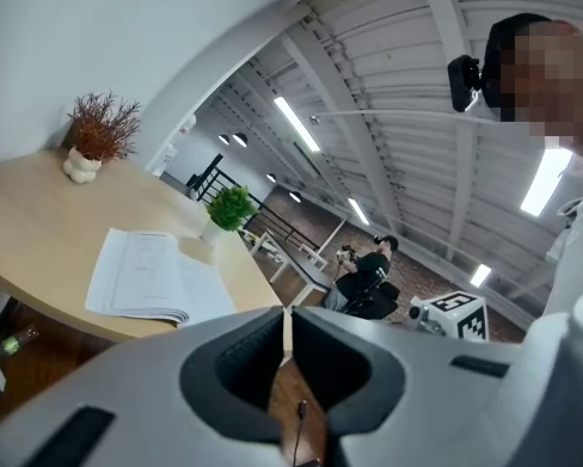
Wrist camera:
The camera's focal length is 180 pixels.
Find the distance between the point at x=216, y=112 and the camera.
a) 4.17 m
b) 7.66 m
a
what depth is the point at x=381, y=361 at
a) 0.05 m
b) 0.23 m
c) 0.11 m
a
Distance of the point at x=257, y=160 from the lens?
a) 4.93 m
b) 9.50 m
a
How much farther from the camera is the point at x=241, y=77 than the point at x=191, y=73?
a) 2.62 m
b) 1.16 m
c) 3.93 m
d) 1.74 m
d
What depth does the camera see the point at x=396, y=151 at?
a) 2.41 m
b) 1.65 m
a
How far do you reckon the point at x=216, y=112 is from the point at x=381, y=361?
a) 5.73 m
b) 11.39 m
a
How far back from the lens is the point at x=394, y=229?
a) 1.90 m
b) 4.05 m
b
